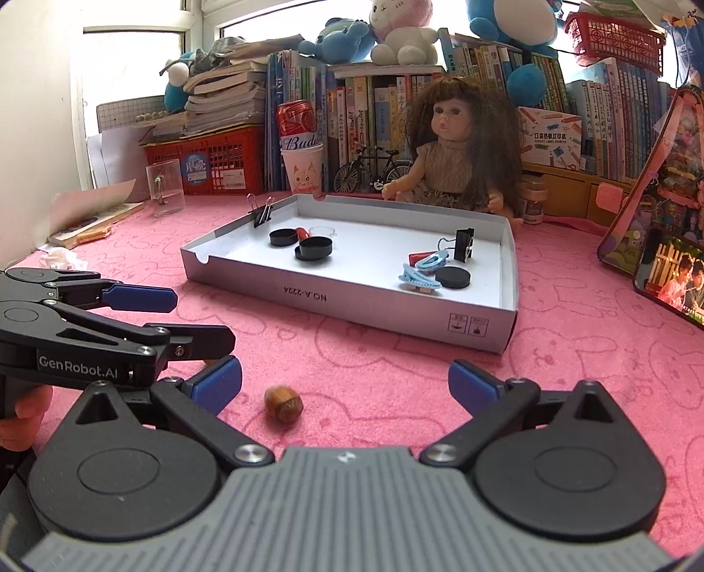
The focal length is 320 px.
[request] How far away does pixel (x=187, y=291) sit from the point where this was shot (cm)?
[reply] Approximately 29.1 cm
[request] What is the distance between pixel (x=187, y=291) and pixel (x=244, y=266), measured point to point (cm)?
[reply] Approximately 7.9 cm
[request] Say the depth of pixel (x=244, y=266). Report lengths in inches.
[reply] Approximately 10.3 in
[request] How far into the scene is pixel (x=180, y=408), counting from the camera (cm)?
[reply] Approximately 6.9 cm
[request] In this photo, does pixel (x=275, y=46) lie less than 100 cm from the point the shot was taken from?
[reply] Yes
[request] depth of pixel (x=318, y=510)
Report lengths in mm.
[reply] Approximately 42 mm
